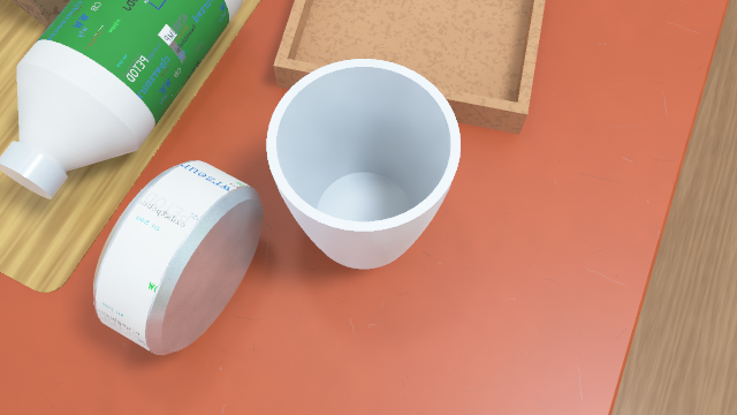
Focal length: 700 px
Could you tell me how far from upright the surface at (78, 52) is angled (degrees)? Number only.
82
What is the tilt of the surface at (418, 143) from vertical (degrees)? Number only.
8
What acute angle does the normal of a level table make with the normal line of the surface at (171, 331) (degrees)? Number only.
90
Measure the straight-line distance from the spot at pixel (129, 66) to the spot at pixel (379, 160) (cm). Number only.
13
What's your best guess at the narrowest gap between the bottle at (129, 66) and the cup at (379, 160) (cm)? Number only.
8
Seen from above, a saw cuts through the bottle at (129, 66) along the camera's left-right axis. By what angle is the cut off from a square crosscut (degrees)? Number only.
27
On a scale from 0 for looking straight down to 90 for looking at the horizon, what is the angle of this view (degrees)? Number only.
23
